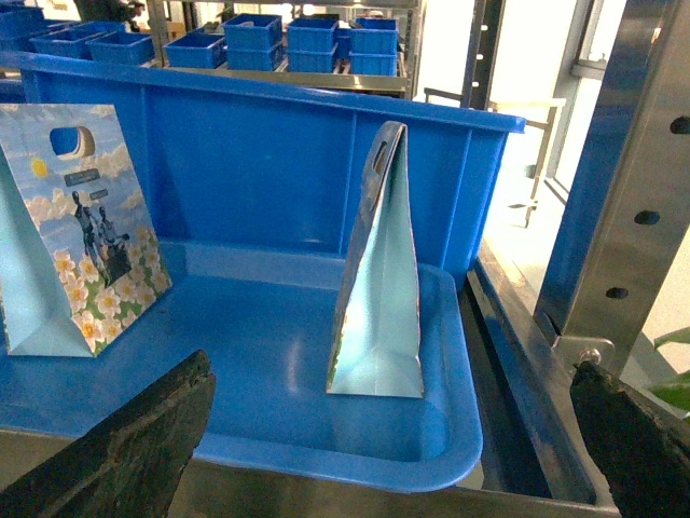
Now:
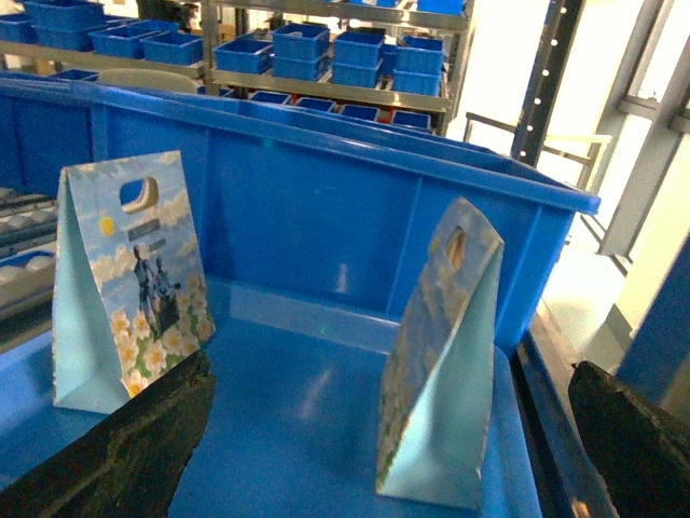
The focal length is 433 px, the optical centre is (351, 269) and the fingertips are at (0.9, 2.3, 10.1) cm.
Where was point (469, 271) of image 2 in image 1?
[385, 166]
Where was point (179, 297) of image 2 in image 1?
[129, 248]
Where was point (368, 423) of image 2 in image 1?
[324, 344]
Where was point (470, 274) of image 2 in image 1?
[385, 166]
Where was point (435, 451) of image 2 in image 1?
[377, 348]
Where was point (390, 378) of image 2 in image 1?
[339, 299]
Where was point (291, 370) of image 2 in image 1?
[251, 312]
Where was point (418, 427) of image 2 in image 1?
[358, 325]
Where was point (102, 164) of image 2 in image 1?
[27, 106]
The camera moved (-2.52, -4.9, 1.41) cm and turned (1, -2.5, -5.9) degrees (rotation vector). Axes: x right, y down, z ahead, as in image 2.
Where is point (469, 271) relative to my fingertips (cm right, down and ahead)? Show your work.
Match in image 1: (385, 166)
Lens distortion: small
Without the rotation = (385, 166) rotated by (-1, 2.5, 5.9) degrees = (414, 178)
Disparity in y = 178 - 271 = -93 px
Pixels from centre = 178 - 269 = -91 px
Depth = (focal length * move down - pixels from centre * move ahead) / disparity = (433 * (-4.9) - (-91) * 1.41) / (-93) = (-2121.7 - (-128.31)) / (-93) = -1993.39 / (-93) = 21.4 cm
Right of the camera = (x - centre x) * depth / focal length = (469 - 351) * 21.4 / 433 = 5.8 cm
Down from the camera = (y - centre y) * depth / focal length = (271 - 269) * 21.4 / 433 = 0.1 cm
From the fingertips = (right, down, depth) - fingertips = (5.8, 0.1, 21.4) - (0.9, 2.3, 10.1) = (4.9, -2.2, 11.3) cm
Between the fingers? no
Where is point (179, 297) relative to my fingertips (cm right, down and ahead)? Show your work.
Match in image 1: (129, 248)
Lens distortion: small
Without the rotation = (129, 248) rotated by (-1, 2.5, 5.9) degrees = (155, 235)
Disparity in y = 235 - 297 = -62 px
Pixels from centre = 235 - 269 = -34 px
Depth = (focal length * move down - pixels from centre * move ahead) / disparity = (433 * (-4.9) - (-34) * 1.41) / (-62) = (-2121.7 - (-47.94)) / (-62) = -2073.76 / (-62) = 33.4 cm
Right of the camera = (x - centre x) * depth / focal length = (179 - 351) * 33.4 / 433 = -13.3 cm
Down from the camera = (y - centre y) * depth / focal length = (297 - 269) * 33.4 / 433 = 2.2 cm
From the fingertips = (right, down, depth) - fingertips = (-13.3, 2.2, 33.4) - (0.9, 2.3, 10.1) = (-14.2, -0.1, 23.3) cm
Between the fingers? no
